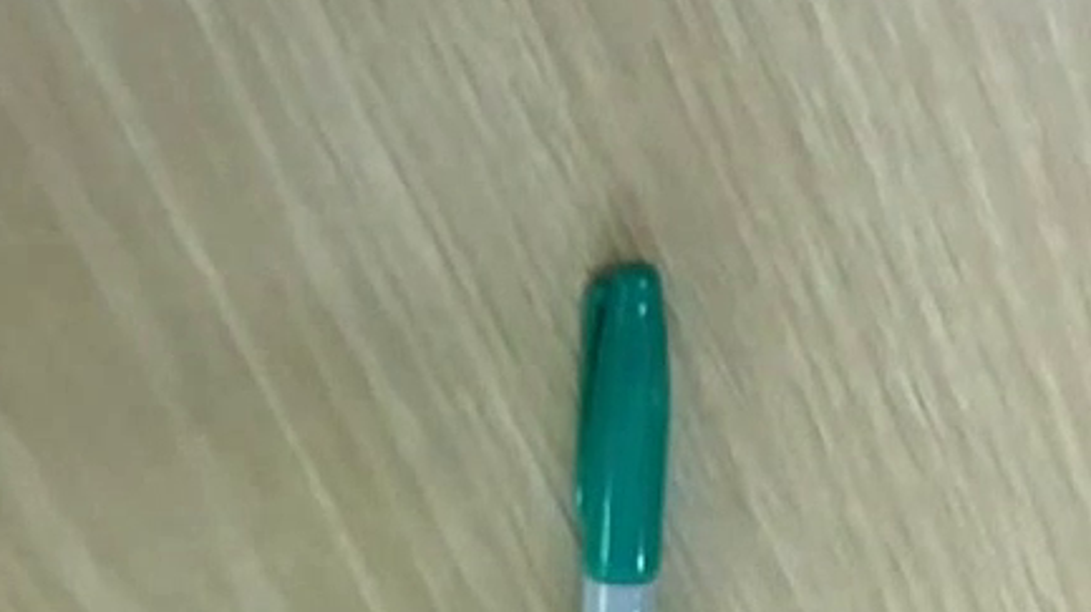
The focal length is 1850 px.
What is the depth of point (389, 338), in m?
0.30
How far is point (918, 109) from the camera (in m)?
0.29
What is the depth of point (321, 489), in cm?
30.5
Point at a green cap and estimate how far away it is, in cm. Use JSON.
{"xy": [623, 401], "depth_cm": 29.5}
